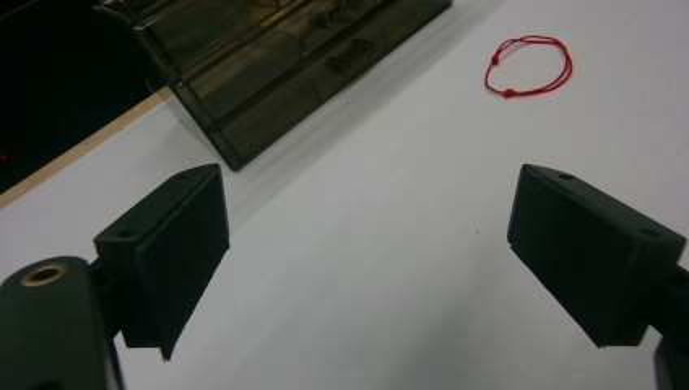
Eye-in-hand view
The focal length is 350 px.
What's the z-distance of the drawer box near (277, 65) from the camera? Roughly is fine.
23 cm
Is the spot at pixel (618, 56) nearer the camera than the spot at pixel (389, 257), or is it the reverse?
the spot at pixel (389, 257)
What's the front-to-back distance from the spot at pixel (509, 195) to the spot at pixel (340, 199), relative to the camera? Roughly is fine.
3 cm
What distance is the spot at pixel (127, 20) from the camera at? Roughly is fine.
17 cm
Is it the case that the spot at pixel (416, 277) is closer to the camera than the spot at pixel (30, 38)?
yep
